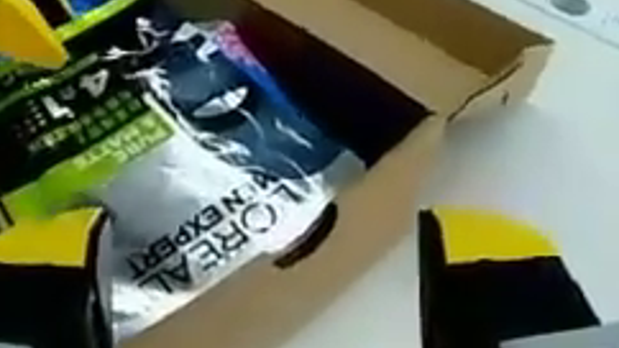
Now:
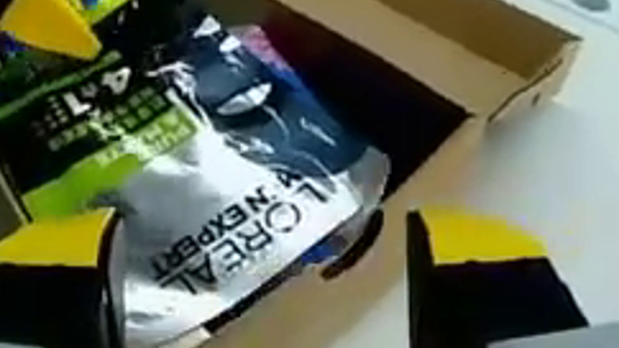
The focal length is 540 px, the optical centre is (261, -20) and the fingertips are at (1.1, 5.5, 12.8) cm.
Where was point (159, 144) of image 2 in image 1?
[137, 146]
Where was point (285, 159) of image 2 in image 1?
[261, 161]
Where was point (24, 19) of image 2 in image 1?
out of view
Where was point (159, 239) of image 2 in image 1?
[137, 240]
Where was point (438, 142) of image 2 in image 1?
[397, 139]
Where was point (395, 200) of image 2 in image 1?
[351, 195]
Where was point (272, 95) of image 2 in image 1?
[248, 99]
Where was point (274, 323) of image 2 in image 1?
[231, 314]
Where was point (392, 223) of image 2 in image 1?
[351, 219]
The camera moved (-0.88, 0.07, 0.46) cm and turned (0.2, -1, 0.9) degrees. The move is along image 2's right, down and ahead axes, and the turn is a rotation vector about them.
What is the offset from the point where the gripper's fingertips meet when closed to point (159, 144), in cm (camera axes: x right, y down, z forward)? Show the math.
Same point in image 1: (137, 146)
Lens distortion: too large to triangulate
Depth by eye ≈ 19.9 cm
Right of the camera ≈ -3.9 cm
Down from the camera ≈ 6.3 cm
Offset = (right, down, depth) - fingertips = (-3.9, 6.3, 19.9) - (1.1, 5.5, 12.8) = (-5.0, 0.8, 7.1) cm
Would the fingertips close on that exact spot? no
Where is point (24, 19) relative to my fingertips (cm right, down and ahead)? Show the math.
Same point in image 1: out of view, so can't triangulate
Depth by eye ≈ 22.1 cm
Right of the camera ≈ -10.4 cm
Down from the camera ≈ 1.7 cm
Offset = (right, down, depth) - fingertips = (-10.4, 1.7, 22.1) - (1.1, 5.5, 12.8) = (-11.5, -3.8, 9.3) cm
Would the fingertips close on that exact spot? no
